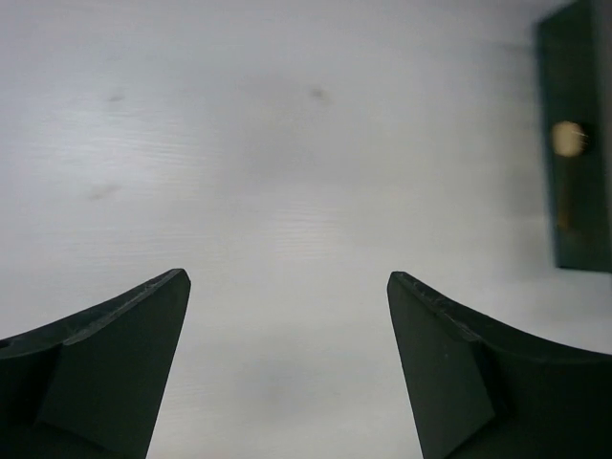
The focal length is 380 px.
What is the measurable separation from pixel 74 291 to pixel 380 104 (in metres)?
0.344

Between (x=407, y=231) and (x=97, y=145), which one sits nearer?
(x=97, y=145)

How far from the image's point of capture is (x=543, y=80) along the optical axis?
465 mm

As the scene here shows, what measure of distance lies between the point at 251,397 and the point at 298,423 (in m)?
0.057

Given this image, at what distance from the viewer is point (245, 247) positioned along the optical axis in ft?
1.169

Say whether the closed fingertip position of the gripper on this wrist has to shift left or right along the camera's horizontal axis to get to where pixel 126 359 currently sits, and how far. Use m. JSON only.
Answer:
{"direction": "left", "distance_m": 0.041}

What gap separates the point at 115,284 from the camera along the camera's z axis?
323mm

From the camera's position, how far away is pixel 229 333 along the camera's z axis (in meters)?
0.352

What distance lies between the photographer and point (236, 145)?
13.95 inches

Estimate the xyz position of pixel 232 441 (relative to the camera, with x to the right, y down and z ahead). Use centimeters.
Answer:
(-6.6, 19.6, 35.3)

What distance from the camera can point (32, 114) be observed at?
0.305 meters

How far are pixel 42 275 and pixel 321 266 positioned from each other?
24.6 cm

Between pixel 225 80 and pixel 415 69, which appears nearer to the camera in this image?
pixel 225 80

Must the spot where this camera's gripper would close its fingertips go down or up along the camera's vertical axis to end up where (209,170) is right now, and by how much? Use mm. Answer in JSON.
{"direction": "up", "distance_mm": 77}

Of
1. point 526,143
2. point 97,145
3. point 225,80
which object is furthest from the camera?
point 526,143

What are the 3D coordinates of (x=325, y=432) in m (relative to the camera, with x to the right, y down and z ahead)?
(0.024, 0.202, 0.380)

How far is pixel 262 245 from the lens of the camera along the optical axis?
361mm

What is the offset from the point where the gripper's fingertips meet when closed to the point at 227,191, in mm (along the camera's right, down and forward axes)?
(-65, -58, 202)

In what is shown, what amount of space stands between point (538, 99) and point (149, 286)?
20.42 inches

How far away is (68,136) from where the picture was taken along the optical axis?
313mm

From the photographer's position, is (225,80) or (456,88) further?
(456,88)

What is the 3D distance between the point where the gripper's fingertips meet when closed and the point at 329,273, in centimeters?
23.5

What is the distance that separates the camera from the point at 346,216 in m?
0.387

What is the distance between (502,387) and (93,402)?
0.281 feet

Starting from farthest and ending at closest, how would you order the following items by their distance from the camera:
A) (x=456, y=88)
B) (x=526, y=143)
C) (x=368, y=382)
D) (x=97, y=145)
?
(x=526, y=143), (x=456, y=88), (x=368, y=382), (x=97, y=145)

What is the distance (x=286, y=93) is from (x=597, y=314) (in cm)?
49.1

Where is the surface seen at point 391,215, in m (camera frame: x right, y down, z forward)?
(0.096, -0.021, 0.402)
